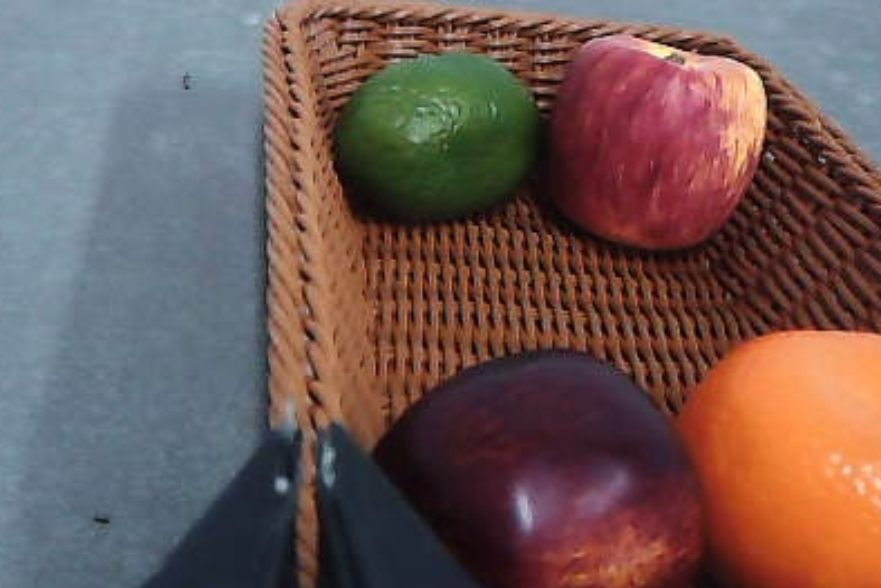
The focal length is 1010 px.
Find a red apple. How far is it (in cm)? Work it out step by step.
Position in the image: (658, 126)
Opposite edges: (552, 123), (755, 168)
Apparent span = √((755 - 552)² + (168 - 123)²) = 208 px
Actual span ≈ 6.7 cm
Distance = focal length · actual span / apparent span = 1010 · 6.7 / 208 = 32.5 cm
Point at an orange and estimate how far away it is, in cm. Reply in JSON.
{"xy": [848, 450], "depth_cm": 20.9}
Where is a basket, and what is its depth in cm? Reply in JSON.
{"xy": [381, 305], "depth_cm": 32.4}
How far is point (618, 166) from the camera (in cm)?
33.6
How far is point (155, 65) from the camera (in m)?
0.476
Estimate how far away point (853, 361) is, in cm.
23.1
